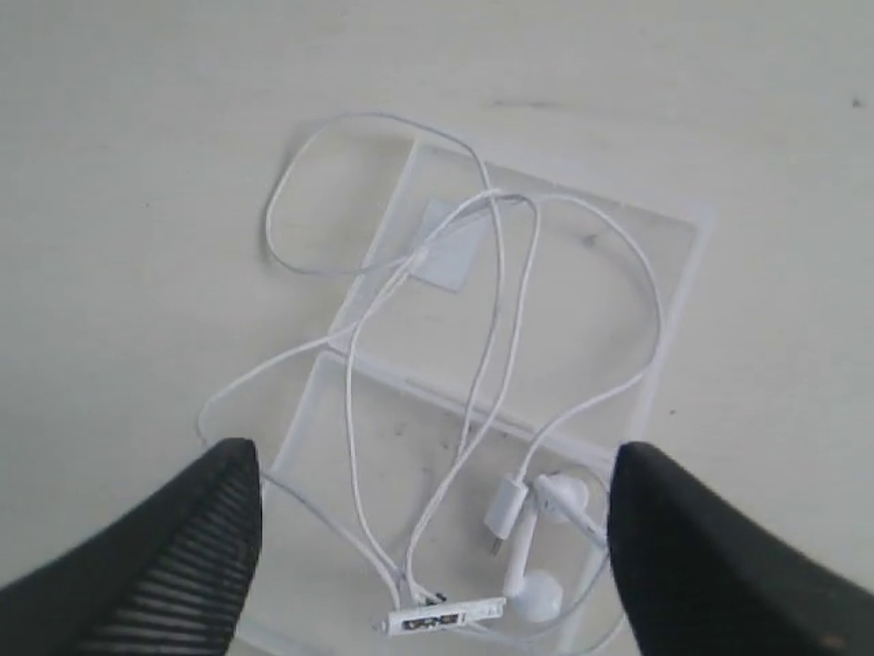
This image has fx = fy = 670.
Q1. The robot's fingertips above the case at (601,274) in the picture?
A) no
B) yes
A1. A)

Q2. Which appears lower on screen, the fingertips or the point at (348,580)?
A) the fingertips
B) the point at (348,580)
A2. B)

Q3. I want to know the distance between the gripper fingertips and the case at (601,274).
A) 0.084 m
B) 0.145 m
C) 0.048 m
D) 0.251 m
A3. B)

